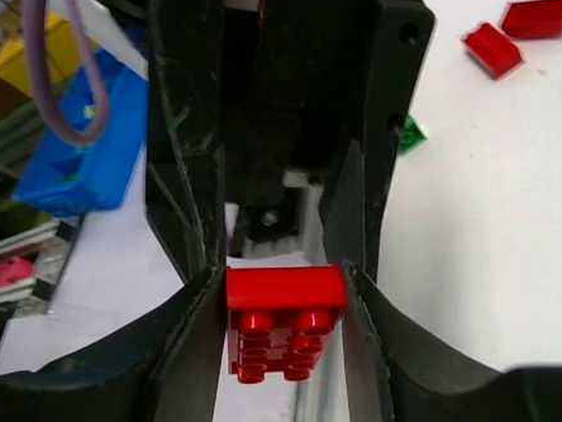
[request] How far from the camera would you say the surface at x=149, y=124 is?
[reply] About 20 centimetres from the camera.
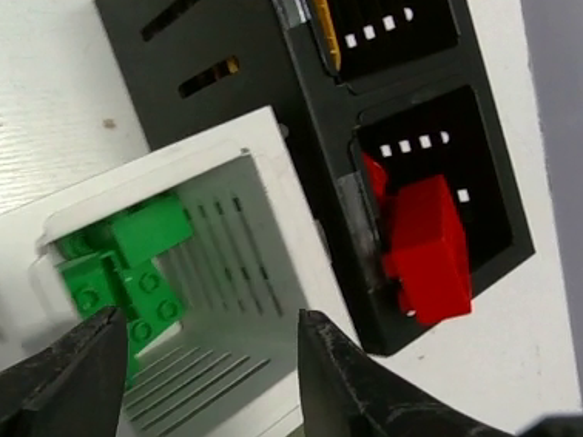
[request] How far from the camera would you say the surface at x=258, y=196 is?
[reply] About 21 centimetres from the camera.
